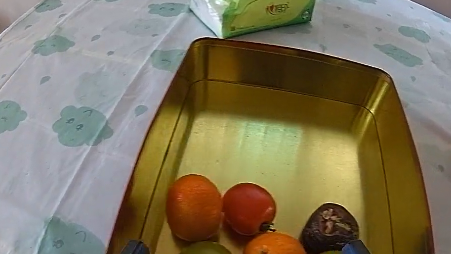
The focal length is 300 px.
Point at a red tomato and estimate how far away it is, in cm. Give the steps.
Pixel: (250, 209)
Endpoints: (226, 224), (267, 191)
Span in the image = sqrt((267 - 226)^2 + (224 - 191)^2) = 53 px
True span ≈ 3.2 cm
Distance from the camera = focal length * true span / span in the image = 300 * 3.2 / 53 = 18.1 cm
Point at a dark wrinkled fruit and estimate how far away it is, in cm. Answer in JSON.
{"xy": [329, 222], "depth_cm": 18.3}
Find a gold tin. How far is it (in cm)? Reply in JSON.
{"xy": [395, 105], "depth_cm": 22.0}
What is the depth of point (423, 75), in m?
0.331
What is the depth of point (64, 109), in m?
0.247
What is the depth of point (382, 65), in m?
0.329
